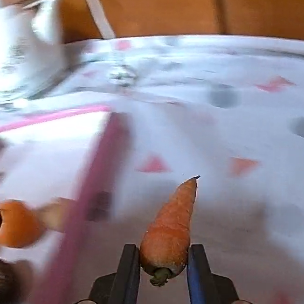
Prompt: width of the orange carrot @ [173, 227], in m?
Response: 0.018

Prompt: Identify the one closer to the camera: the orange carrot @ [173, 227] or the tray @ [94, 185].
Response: orange carrot

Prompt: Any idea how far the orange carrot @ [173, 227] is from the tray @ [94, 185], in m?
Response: 0.133

